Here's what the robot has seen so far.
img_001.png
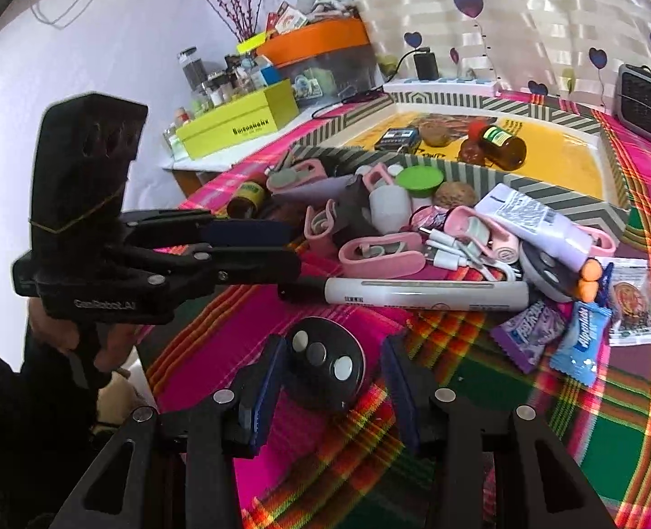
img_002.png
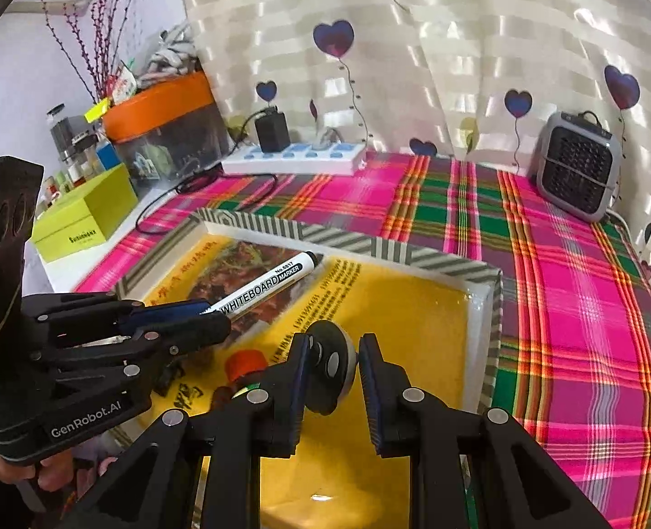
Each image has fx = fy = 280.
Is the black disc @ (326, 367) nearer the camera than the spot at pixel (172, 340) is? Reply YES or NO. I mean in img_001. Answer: YES
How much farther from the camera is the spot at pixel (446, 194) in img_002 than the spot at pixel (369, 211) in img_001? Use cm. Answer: 14.5 cm
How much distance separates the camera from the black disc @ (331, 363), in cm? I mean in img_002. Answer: approximately 10.8 cm
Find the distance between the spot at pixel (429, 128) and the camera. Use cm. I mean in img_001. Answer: approximately 24.5 cm
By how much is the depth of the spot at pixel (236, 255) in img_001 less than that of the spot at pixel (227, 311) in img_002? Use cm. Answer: 3.0 cm
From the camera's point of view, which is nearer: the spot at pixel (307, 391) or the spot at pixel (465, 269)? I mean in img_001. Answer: the spot at pixel (307, 391)
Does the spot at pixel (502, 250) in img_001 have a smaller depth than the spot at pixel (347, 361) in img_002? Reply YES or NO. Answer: NO
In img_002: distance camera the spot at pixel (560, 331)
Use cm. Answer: approximately 16.1 cm
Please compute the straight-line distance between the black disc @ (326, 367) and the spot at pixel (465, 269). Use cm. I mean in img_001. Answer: approximately 9.4 cm
